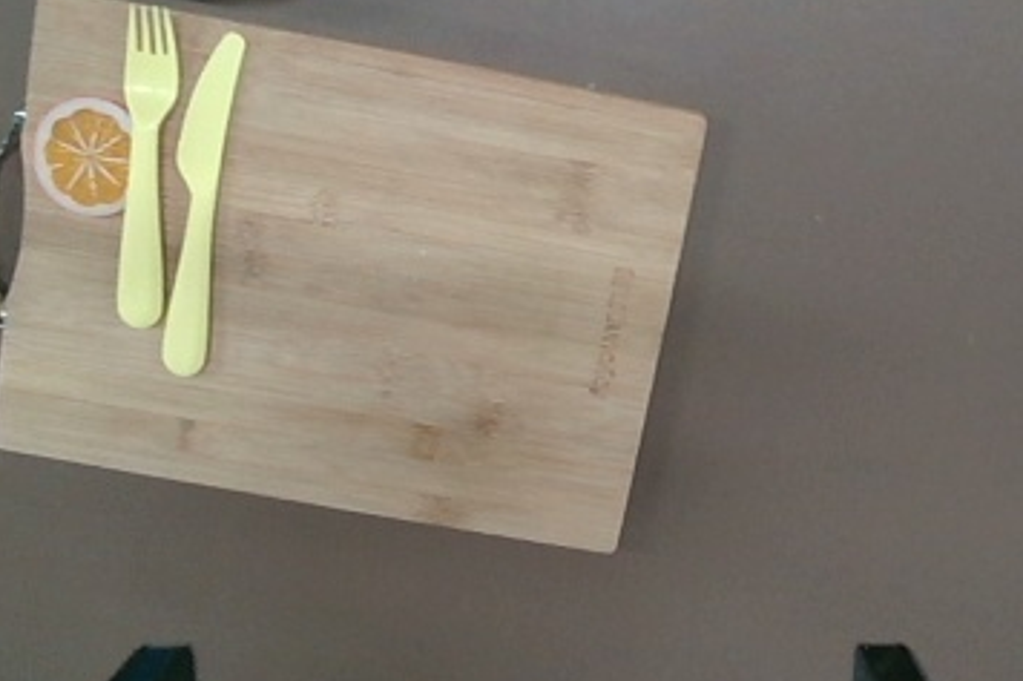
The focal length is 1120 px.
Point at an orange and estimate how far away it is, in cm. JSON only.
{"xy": [81, 142], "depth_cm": 54.2}
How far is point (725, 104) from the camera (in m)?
0.567
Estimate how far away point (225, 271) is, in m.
0.561
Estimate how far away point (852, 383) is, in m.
0.596
